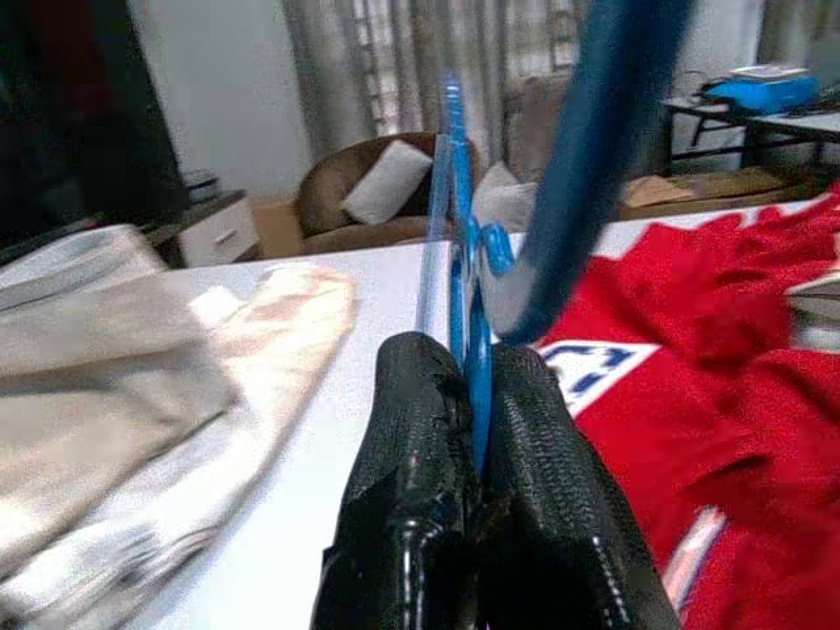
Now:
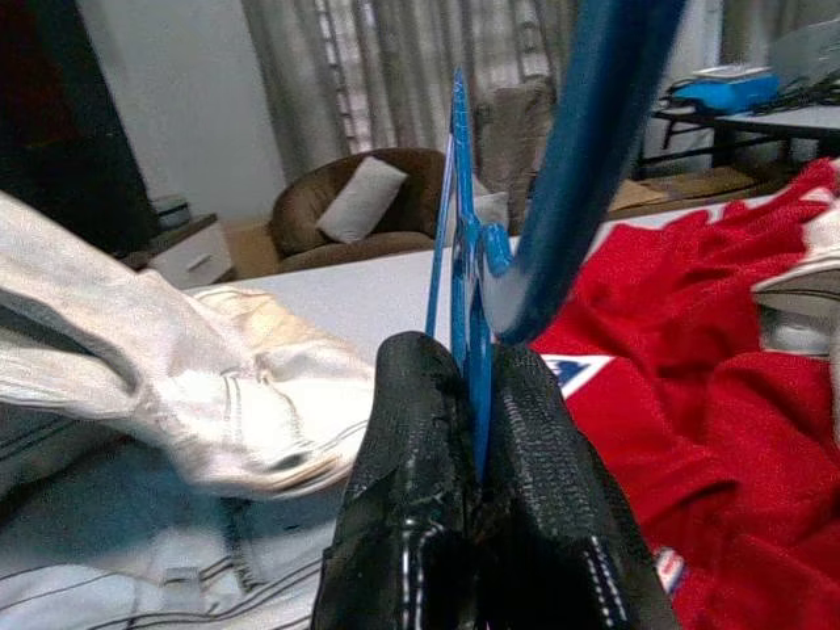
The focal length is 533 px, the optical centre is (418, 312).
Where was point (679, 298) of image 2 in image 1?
[713, 296]
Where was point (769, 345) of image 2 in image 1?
[801, 344]
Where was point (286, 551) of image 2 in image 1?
hidden
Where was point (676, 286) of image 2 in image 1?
[710, 285]
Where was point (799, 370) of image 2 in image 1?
[829, 366]
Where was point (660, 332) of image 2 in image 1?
[699, 326]
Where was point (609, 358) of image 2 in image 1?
[652, 347]
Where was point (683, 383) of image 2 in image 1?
[716, 374]
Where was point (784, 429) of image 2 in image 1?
[812, 417]
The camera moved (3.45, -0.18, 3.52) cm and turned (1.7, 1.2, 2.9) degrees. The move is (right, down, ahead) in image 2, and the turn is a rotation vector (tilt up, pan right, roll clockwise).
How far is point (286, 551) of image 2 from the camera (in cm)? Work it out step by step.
Same point in image 1: hidden, so can't triangulate
Depth by eye ≈ 28.0 cm
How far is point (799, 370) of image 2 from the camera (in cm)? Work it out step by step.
Same point in image 1: (829, 366)
Lens distortion: small
Corrected for the turn = (829, 366) rotated by (-1.7, -1.2, -2.9) degrees = (815, 361)
Disparity in x = 815 − 799 = 16 px
Pixels from centre = 815 − 418 = 397 px
Depth = (focal length × move right − pixels from centre × move ahead) / disparity = (533 × 3.45 − 397 × 3.52) / 16 = (1838.85 − 1397.44) / 16 = 441.41 / 16 = 27.6 cm
